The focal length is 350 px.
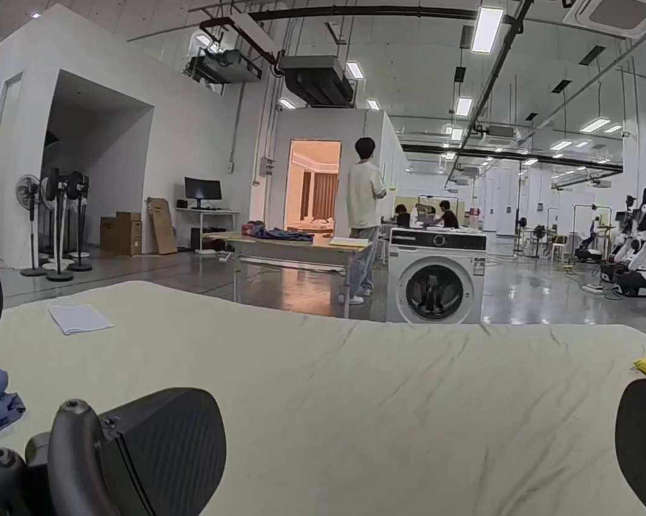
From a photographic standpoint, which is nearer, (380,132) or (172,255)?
(172,255)

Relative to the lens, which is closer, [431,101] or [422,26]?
[422,26]

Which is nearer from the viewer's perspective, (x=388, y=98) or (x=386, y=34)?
(x=386, y=34)

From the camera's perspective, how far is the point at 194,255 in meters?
5.813

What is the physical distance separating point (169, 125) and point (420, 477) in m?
6.195

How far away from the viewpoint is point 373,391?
67.6 cm

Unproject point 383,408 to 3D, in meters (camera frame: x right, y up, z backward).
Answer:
(0.098, -0.283, -0.614)

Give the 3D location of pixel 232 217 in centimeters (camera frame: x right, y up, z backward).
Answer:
(-180.5, 74.5, -684.9)

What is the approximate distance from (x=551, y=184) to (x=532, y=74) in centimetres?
299.5

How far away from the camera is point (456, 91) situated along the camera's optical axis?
27.048 ft

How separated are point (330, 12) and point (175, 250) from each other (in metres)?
4.360

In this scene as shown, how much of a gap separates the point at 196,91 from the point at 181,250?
9.318ft

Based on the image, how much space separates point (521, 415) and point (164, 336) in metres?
0.854

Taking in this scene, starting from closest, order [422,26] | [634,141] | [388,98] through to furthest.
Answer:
[634,141] → [422,26] → [388,98]

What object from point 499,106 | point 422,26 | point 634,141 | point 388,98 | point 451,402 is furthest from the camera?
point 388,98

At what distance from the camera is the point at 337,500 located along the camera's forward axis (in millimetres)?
391

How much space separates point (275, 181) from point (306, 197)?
0.764m

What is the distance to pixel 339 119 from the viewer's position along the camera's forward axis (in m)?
6.846

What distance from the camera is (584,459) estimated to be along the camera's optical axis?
0.372m

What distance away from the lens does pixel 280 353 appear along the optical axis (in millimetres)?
862

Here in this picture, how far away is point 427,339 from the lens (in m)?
0.970

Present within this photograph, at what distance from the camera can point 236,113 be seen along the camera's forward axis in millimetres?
6666

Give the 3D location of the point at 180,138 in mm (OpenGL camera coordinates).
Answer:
(-2597, 1952, -5703)
